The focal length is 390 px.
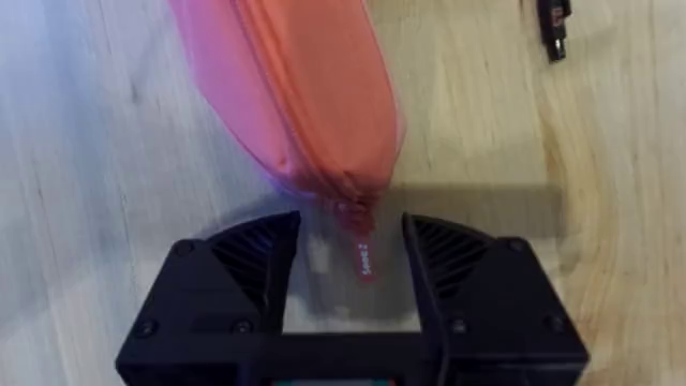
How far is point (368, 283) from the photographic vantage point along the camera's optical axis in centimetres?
21.7

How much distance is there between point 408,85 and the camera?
20.9 cm

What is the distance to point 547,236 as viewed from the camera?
8.41 inches

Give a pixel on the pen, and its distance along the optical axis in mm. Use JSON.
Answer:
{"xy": [553, 25], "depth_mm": 198}

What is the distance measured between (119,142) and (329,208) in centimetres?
12.0

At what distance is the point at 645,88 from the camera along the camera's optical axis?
207mm

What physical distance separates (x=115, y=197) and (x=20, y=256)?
0.064 m

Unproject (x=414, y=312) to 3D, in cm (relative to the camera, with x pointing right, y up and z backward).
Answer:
(3.7, -6.9, -21.7)

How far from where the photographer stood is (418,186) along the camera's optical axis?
0.213m

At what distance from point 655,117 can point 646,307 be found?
0.104 m

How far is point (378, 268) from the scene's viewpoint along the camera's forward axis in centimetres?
21.6

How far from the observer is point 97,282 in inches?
8.62

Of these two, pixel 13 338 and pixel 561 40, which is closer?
pixel 561 40

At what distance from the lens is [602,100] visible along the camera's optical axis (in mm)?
208

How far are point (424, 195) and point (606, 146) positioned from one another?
10.0cm

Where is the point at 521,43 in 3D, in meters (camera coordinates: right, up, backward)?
(0.092, 0.076, -0.207)
